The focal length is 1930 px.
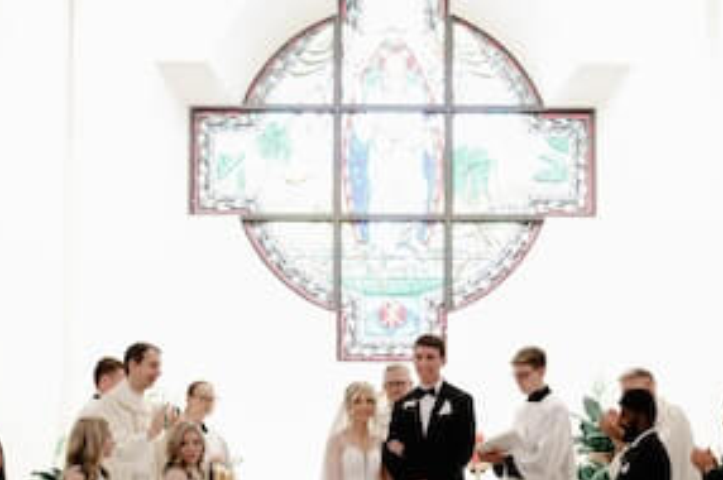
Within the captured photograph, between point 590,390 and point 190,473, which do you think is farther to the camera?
point 590,390

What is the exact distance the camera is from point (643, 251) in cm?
1427

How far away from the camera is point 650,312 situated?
46.1ft

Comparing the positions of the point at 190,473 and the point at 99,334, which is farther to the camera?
the point at 99,334

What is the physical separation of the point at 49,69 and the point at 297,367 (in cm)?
283

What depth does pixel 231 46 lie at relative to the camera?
14.3 m

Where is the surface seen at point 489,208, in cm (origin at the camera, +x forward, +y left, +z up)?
(1480, -98, 24)

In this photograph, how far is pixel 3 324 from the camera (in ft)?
41.6

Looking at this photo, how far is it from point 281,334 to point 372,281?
0.86 metres

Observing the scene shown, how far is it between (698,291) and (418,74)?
290 centimetres

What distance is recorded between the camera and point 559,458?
9.75 metres

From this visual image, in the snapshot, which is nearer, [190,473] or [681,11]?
[190,473]

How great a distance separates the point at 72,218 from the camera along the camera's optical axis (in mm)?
13802

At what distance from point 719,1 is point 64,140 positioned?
4.72 m

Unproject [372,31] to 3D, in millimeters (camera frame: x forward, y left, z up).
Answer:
(14973, -89, 1613)

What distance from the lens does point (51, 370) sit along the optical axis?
13043 millimetres

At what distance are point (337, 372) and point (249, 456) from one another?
943 mm

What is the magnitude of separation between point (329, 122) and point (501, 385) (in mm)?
2488

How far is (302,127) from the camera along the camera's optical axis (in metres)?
14.9

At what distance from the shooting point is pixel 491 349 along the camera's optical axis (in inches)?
562

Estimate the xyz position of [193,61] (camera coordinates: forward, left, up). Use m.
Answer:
(13.91, 1.21, 1.28)
